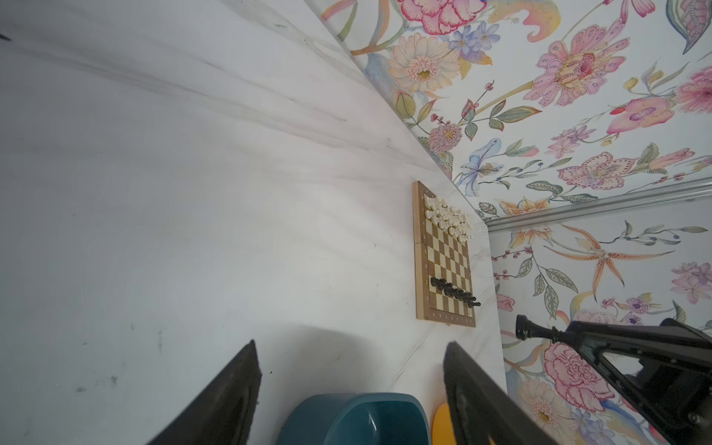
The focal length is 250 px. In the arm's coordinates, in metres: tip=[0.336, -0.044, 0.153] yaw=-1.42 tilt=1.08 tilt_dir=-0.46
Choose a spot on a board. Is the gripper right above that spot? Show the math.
Board: at (441, 252)
Going straight down, the gripper lands at: (206, 338)
Offset right in the picture ≈ 0.408 m
Offset up in the picture ≈ 0.121 m
Picture right, in the arm's axes = (cos(yaw), sin(yaw)) = (cos(-1.42), sin(-1.42)) = (0.150, -0.989)
Picture up, in the arm's axes = (-sin(yaw), cos(yaw)) = (0.989, 0.150)
Move = offset right × picture right + offset up × picture up = 0.408 × (0.150, -0.989) + 0.121 × (0.989, 0.150) = (0.181, -0.385) m
Target = tip + move = (0.336, -0.044) + (0.181, -0.385) = (0.517, -0.429) m
Distance to move = √(0.181² + (-0.385)²) = 0.425 m
Lined up (within 0.02 m)? 0.425 ≥ 0.02, so no
